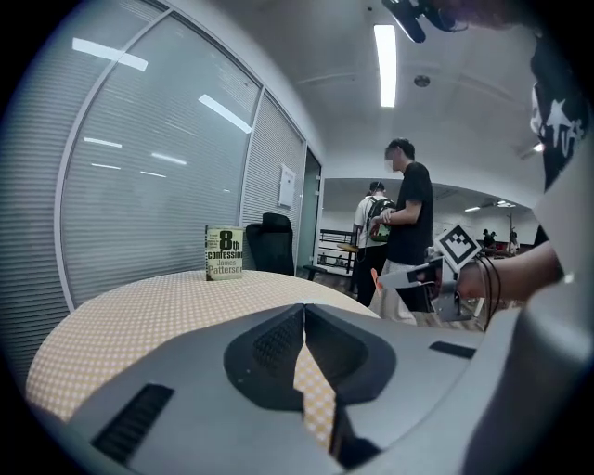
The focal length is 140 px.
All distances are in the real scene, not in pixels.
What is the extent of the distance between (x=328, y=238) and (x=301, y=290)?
2.961 metres

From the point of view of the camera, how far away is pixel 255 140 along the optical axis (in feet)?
3.512

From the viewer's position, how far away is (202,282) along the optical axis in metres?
0.534

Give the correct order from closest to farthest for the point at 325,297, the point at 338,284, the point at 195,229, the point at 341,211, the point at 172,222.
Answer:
1. the point at 325,297
2. the point at 172,222
3. the point at 195,229
4. the point at 338,284
5. the point at 341,211

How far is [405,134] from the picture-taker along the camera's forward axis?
2.074 metres

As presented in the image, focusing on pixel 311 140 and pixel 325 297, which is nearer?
pixel 325 297

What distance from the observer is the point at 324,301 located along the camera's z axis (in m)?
0.504

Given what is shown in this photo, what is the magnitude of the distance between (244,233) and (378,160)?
278.8 cm

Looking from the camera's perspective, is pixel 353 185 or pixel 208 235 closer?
pixel 208 235

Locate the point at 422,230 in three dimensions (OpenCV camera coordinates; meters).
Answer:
(0.833, -0.045, 0.768)

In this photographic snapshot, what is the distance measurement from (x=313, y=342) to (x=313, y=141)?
2.715 metres

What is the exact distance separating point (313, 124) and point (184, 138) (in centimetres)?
226.9

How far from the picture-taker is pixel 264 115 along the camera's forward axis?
1087 millimetres

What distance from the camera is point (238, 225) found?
105.2 cm

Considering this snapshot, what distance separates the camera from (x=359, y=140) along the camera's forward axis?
2.454 meters

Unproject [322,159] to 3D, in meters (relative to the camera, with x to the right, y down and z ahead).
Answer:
(0.480, -1.611, 2.652)

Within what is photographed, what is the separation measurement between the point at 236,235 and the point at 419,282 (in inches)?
25.98

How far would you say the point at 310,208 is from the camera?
2.786 meters

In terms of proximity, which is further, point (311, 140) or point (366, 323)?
point (311, 140)

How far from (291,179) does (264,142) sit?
2.016ft

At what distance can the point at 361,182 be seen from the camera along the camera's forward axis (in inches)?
108.21

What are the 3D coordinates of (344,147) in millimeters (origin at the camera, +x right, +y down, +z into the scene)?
(967, -1900, 2613)

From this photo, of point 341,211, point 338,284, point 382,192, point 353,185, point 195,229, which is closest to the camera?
point 195,229
